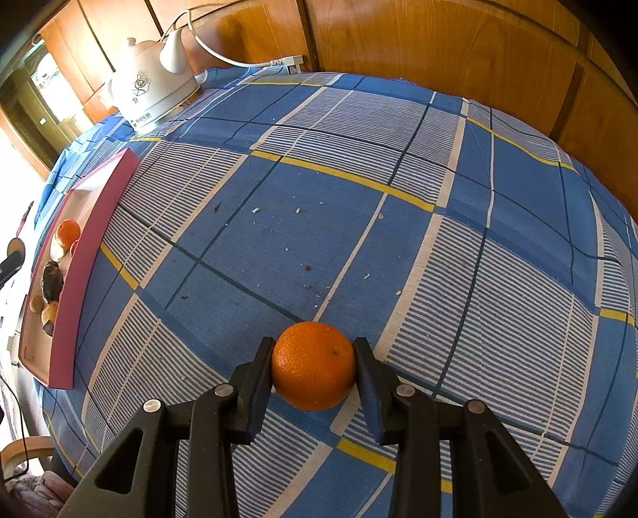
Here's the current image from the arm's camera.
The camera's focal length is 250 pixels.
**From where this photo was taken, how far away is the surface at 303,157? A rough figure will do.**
19cm.

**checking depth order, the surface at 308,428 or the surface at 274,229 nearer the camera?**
The surface at 308,428.

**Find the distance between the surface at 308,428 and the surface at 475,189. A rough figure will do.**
20cm.

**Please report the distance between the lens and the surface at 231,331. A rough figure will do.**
14cm.

